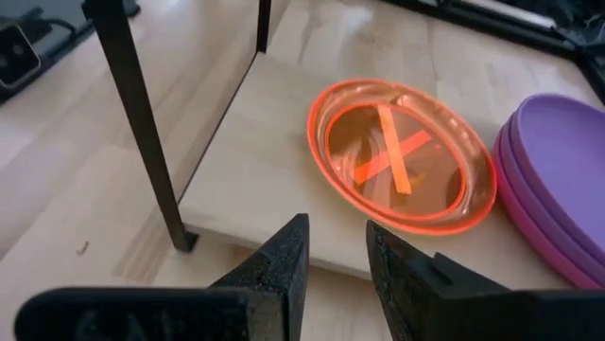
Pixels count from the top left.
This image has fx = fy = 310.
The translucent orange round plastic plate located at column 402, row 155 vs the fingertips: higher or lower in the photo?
higher
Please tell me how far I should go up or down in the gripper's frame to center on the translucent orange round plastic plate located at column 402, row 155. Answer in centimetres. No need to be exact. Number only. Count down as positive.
+2
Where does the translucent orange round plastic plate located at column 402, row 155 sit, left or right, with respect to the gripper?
right
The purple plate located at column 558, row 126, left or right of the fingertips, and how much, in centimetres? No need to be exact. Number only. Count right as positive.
+24
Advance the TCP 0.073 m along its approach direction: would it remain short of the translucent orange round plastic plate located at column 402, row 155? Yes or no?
yes
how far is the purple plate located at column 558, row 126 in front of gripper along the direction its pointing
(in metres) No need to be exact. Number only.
0.20
